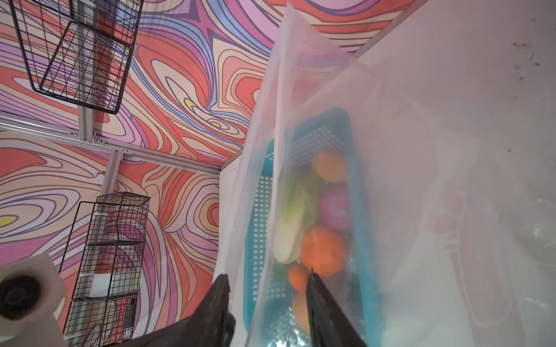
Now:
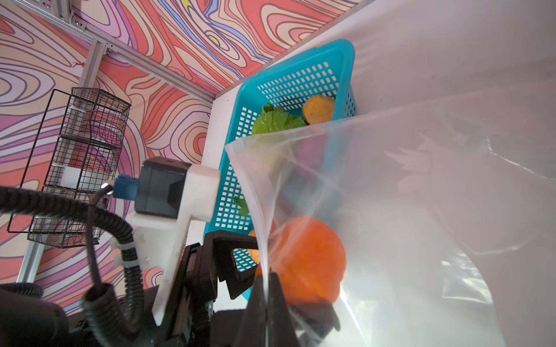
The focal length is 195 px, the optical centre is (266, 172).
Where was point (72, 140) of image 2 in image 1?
[97, 245]
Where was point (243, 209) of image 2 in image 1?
[276, 274]
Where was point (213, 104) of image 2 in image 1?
[220, 175]
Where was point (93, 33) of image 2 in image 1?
[111, 145]
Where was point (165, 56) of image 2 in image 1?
[173, 146]
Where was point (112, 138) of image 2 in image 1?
[133, 233]
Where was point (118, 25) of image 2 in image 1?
[132, 133]
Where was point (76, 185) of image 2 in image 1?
[107, 292]
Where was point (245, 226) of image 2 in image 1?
[282, 293]
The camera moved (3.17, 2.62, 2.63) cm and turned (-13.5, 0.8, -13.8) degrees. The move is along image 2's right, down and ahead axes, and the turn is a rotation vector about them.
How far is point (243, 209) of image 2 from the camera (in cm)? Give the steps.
Match in image 1: (276, 274)
Lens distortion: small, but non-square pixels can throw off triangulation
Estimated depth ≈ 43.3 cm
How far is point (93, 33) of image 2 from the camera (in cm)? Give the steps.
Match in image 1: (111, 145)
Lens distortion: small, but non-square pixels can throw off triangulation
Estimated depth ≈ 58.1 cm
